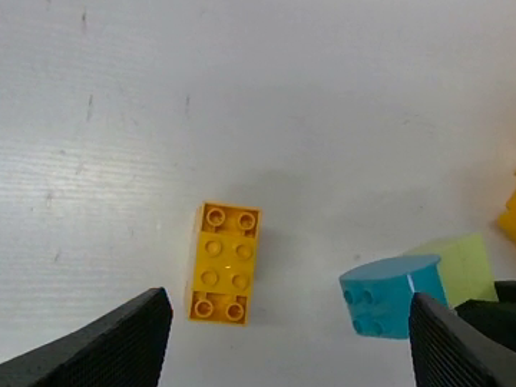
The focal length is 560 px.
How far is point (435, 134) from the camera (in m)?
0.436
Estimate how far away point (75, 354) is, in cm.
9.8
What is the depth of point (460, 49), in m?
0.443
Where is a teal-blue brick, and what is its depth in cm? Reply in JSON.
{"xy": [379, 287], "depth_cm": 27.9}
